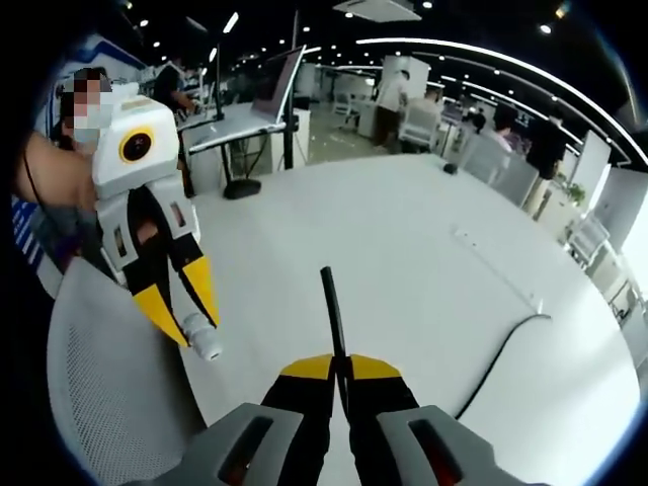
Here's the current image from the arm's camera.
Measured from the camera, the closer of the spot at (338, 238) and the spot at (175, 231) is the spot at (175, 231).
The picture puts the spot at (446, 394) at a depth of 8.2 in.
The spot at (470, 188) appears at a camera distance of 28.0 in.
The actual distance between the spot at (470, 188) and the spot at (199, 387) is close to 38.6 in.
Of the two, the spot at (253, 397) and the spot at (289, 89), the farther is the spot at (289, 89).
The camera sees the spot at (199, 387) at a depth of 7.4 in.
